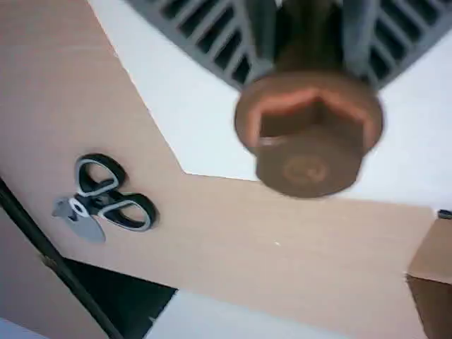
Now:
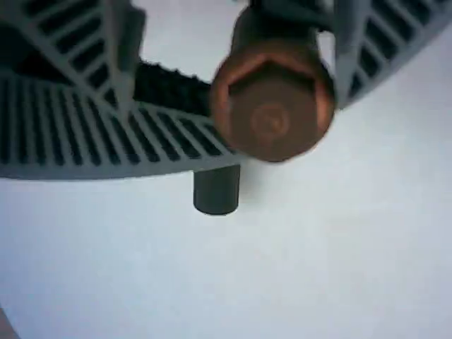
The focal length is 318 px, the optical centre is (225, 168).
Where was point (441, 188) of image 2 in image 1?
out of view
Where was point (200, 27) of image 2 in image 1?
out of view
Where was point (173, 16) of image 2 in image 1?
out of view
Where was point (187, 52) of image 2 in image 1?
out of view
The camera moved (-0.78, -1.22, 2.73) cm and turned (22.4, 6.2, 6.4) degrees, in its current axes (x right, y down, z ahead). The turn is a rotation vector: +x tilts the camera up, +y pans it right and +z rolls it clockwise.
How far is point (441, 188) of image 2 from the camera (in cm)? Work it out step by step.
Same point in image 1: out of view, so can't triangulate
Depth by eye ≈ 20.5 cm
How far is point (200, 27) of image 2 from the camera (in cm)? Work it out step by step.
Same point in image 1: out of view, so can't triangulate
Depth by eye ≈ 21.7 cm
